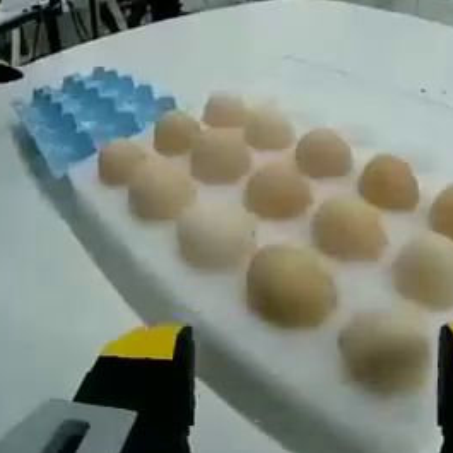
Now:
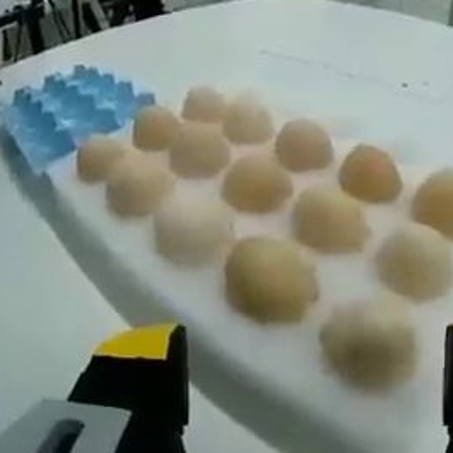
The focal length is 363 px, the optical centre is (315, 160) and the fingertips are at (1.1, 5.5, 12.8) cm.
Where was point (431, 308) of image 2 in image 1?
[446, 316]
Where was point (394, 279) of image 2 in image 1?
[410, 287]
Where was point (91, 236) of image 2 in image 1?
[112, 239]
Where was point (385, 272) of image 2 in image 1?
[402, 281]
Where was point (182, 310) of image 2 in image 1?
[202, 314]
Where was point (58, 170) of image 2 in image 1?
[79, 172]
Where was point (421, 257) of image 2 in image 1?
[437, 266]
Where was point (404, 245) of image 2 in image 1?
[420, 254]
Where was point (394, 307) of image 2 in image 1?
[410, 315]
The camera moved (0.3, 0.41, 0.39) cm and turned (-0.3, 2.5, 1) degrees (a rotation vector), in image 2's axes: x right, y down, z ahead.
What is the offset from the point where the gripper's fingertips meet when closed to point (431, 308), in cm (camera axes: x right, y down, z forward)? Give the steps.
Same point in image 1: (446, 316)
Lens distortion: too large to triangulate
Depth ~ 16.2 cm
Right of the camera ~ 5.7 cm
Down from the camera ~ 7.3 cm
From the fingertips = (right, down, depth) - fingertips = (5.7, 7.3, 16.2) - (1.1, 5.5, 12.8) = (4.6, 1.8, 3.4) cm
Would the fingertips close on that exact spot? no
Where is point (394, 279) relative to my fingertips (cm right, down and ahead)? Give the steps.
Same point in image 1: (410, 287)
Lens distortion: too large to triangulate
Depth ~ 16.7 cm
Right of the camera ~ 3.8 cm
Down from the camera ~ 5.8 cm
From the fingertips = (right, down, depth) - fingertips = (3.8, 5.8, 16.7) - (1.1, 5.5, 12.8) = (2.7, 0.3, 3.9) cm
Would the fingertips close on that exact spot? no
